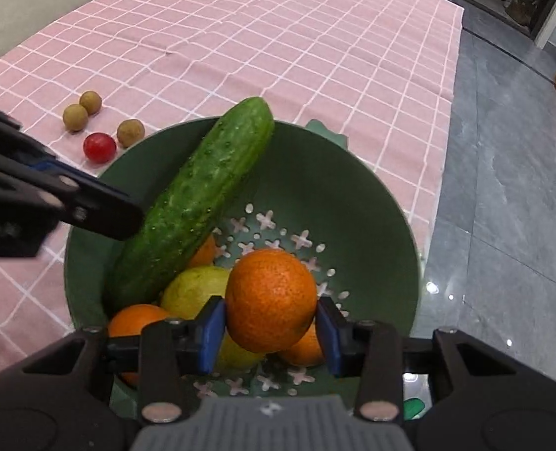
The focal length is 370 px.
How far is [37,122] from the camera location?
1.032 feet

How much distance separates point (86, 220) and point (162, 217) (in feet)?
0.28

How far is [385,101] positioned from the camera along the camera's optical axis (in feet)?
1.37

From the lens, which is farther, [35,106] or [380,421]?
[35,106]

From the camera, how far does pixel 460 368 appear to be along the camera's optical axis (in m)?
0.07

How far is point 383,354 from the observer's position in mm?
83

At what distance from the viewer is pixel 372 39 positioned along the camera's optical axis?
1.675 ft

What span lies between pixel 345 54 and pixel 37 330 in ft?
1.56

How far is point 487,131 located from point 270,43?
104.7 cm

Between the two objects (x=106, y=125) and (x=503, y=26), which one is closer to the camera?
(x=106, y=125)

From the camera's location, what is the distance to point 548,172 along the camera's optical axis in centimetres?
109.9

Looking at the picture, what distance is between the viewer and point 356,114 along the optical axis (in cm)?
39.1

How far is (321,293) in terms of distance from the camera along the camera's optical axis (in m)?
0.27

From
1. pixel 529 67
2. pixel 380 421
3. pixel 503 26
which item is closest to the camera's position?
pixel 380 421

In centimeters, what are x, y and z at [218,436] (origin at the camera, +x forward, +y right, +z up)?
(4.7, -0.9, -3.1)

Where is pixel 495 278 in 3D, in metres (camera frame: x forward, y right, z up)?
(0.805, 0.544, -0.136)

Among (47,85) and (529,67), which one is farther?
(529,67)

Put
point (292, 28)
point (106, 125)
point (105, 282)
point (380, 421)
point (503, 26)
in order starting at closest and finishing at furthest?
point (380, 421), point (105, 282), point (106, 125), point (292, 28), point (503, 26)

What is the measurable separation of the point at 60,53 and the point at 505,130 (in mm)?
1413

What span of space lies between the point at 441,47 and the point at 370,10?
0.15 metres

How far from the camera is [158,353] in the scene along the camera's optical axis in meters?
0.08

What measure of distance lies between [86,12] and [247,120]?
461 millimetres

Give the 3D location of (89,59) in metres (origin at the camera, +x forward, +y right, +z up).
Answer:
(0.382, -0.234, 0.205)
